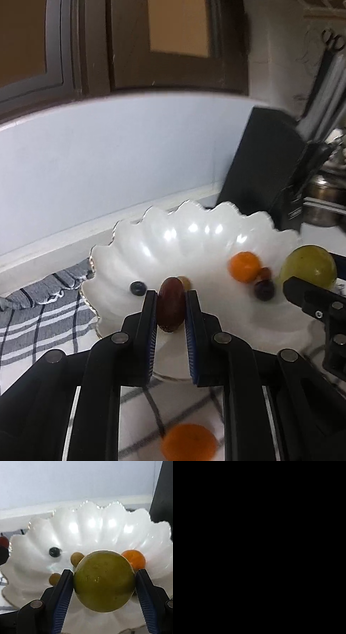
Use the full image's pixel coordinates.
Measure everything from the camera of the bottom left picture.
Prompt: how wide is the green lime at (104, 580), more than 2.2 cm?
Response: Yes

Prompt: how far away is the green lime at (104, 580) from the camera in this shot
Report lengths in centimetres. Just the number.
Response: 10.3

